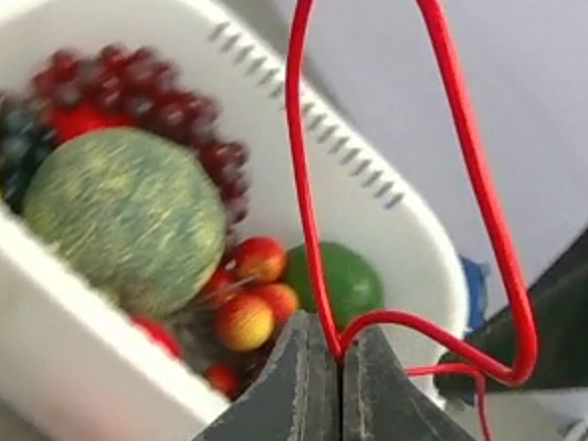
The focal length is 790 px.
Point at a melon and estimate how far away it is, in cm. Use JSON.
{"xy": [124, 204], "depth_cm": 43.1}
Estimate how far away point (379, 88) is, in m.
0.925
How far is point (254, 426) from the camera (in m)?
0.091
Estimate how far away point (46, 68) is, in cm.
50.5
